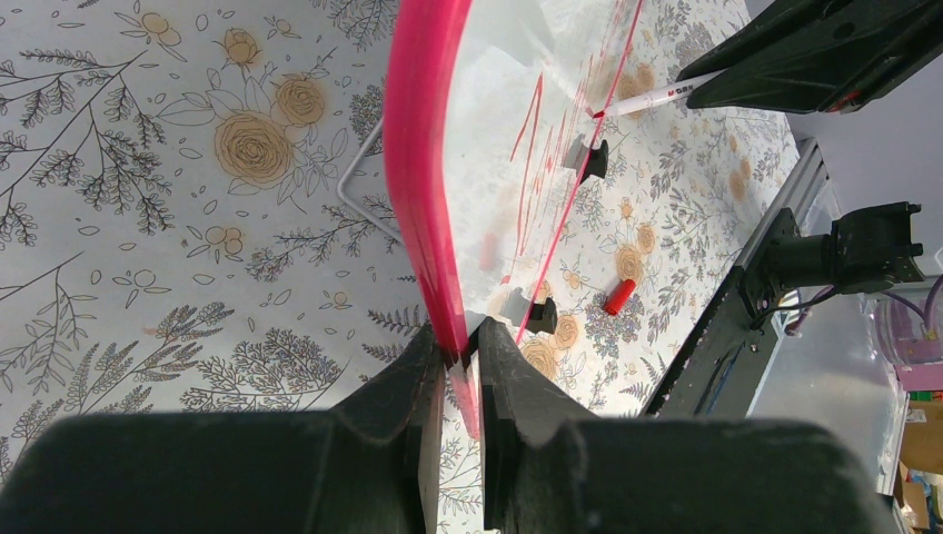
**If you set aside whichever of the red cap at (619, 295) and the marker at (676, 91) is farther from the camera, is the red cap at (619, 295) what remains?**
no

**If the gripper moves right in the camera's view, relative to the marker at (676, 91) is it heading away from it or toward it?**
toward it

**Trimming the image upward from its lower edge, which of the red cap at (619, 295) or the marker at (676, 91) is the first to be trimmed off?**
the red cap

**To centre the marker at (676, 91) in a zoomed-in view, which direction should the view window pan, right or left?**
right

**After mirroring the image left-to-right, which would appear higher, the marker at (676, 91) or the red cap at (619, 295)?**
the marker

